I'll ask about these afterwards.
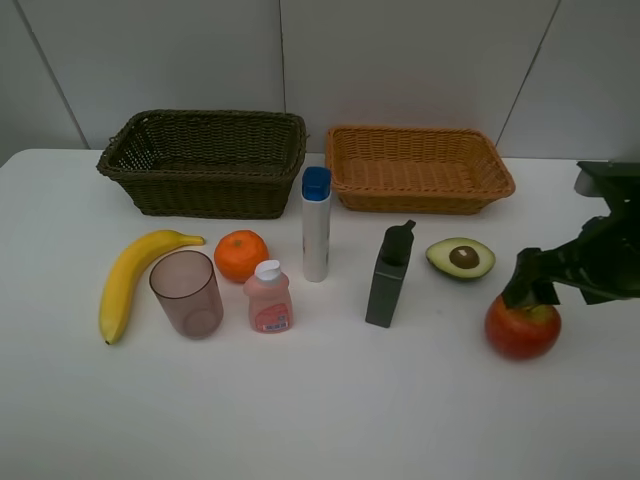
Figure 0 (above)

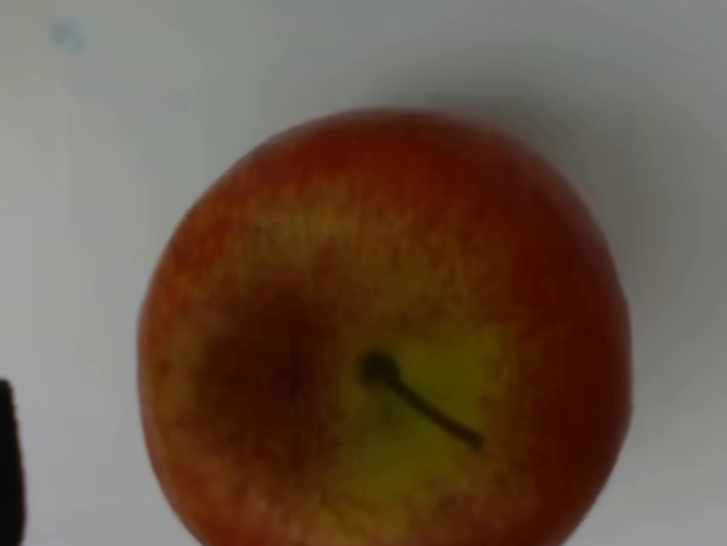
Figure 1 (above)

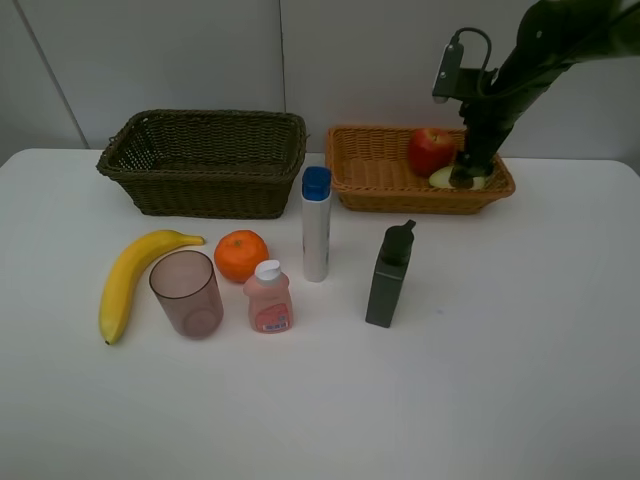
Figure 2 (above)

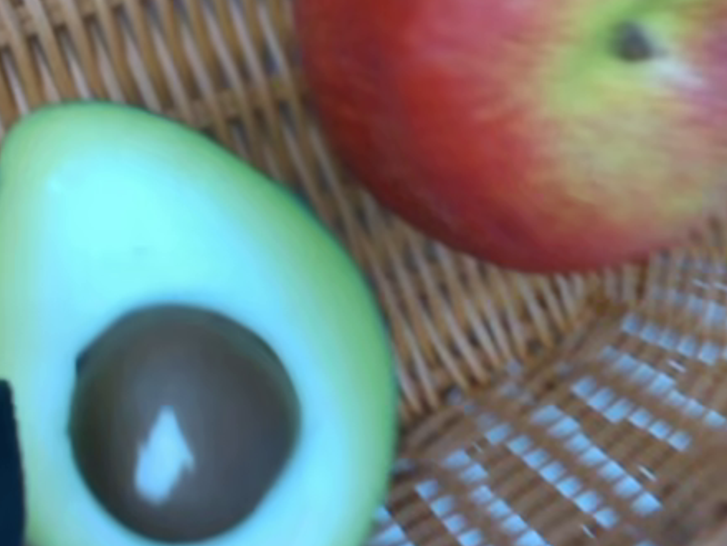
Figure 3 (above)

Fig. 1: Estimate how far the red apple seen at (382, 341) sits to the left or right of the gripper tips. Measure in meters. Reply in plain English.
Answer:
Best guess: 0.005 meters to the left.
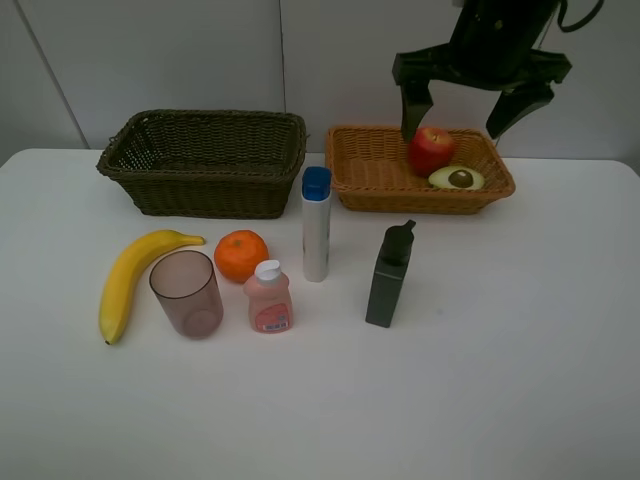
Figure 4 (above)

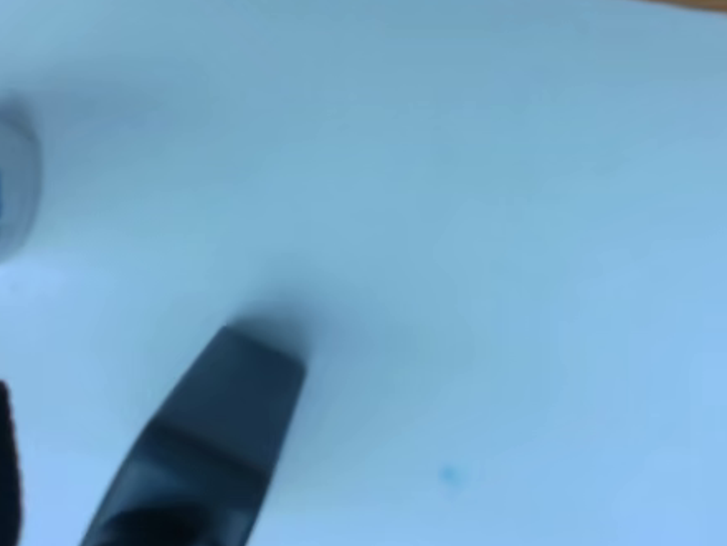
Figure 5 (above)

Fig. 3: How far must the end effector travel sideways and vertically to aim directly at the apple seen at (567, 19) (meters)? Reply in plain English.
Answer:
0.019 meters to the right and 0.044 meters up should do it.
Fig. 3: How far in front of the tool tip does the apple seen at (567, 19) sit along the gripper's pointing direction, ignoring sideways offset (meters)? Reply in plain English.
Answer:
0.026 meters more.
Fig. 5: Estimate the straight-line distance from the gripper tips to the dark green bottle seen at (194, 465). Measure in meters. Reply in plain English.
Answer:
Around 0.136 meters, I'd say.
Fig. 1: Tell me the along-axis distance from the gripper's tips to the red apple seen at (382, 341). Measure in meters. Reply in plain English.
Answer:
Close to 0.023 meters.
